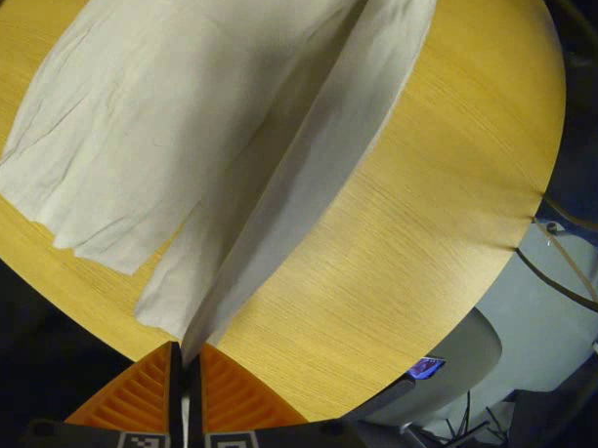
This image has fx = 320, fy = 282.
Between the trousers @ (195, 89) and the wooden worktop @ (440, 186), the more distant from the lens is the wooden worktop.
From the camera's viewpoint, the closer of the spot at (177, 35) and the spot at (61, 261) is the spot at (177, 35).
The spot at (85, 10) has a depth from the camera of 17.5cm.
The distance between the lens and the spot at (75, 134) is 20.2cm.
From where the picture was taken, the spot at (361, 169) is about 25.0cm away.
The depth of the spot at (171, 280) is 25.2cm.
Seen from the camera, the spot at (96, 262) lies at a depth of 24.0cm.
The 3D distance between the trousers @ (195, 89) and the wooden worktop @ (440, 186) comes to 22.3cm.
